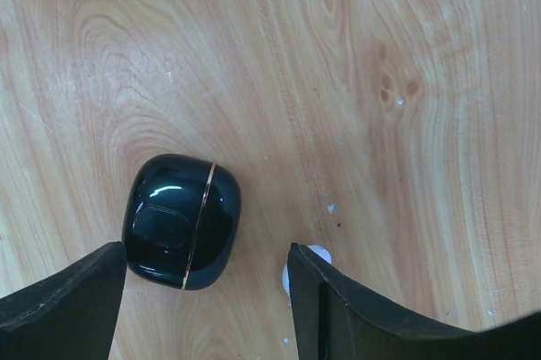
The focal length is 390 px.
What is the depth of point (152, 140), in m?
0.164
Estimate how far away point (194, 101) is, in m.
0.160
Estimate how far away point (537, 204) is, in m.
0.164
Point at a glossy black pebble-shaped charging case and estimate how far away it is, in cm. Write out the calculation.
Pixel: (182, 212)
Edges: (165, 284), (195, 158)
Apparent span = √((195 − 165)² + (284 − 158)²) = 130 px
Real span ≈ 5.1 cm
Distance = focal length × real span ÷ apparent span = 390 × 5.1 ÷ 130 = 15.3 cm
